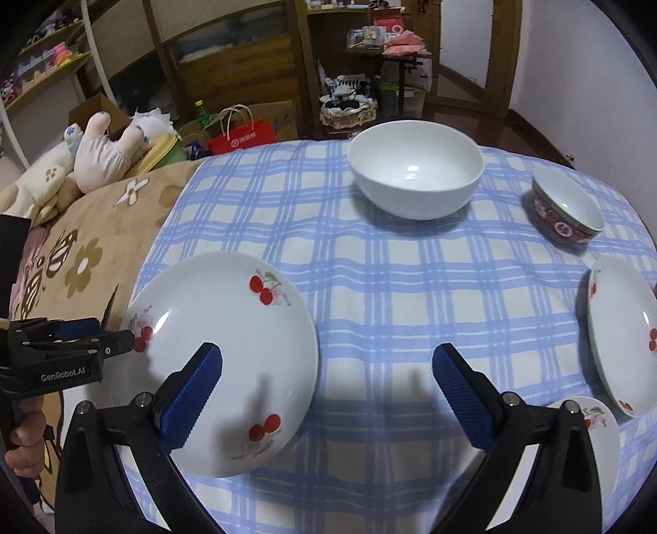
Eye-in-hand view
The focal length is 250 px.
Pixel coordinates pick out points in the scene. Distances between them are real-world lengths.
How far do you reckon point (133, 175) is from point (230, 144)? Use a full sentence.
A string stretched from point (133, 175) to point (230, 144) would measure 35.2 cm.

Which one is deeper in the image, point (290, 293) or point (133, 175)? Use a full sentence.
In terms of distance to the camera, between point (133, 175) and point (290, 293) the larger belongs to point (133, 175).

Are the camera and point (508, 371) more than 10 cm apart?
Yes.

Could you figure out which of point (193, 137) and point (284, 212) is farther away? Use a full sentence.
Measured from the camera, the farther of point (193, 137) and point (284, 212) is point (193, 137).

